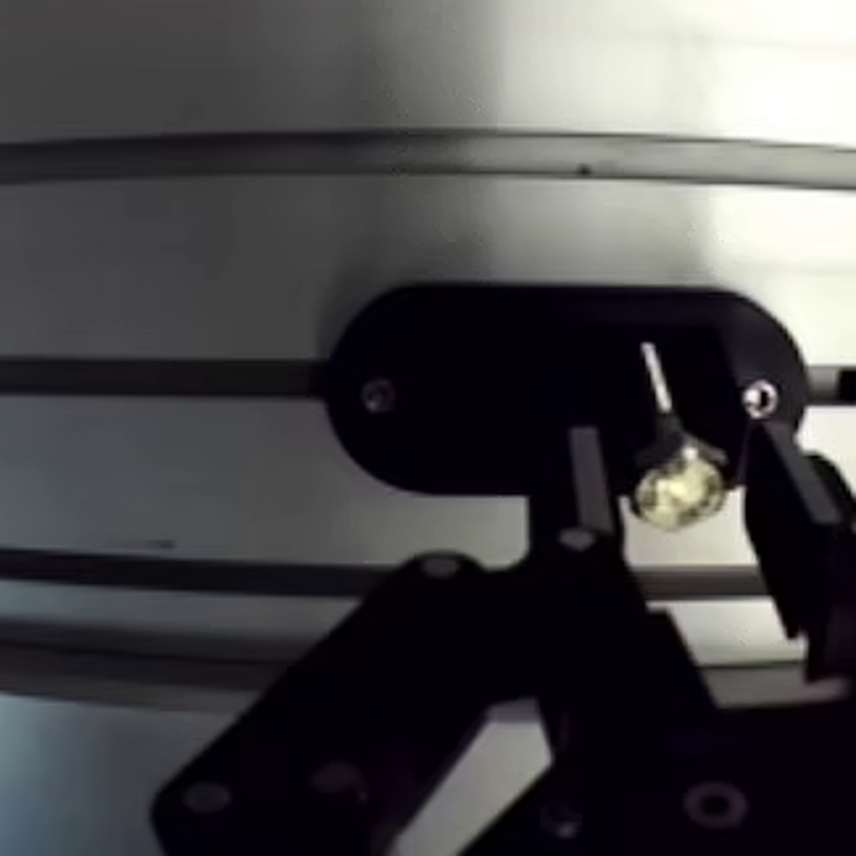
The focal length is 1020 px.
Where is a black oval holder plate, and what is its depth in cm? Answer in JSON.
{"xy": [475, 364], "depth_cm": 21.0}
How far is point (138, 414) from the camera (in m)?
0.22
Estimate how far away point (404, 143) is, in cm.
21.5
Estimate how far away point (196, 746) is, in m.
0.23
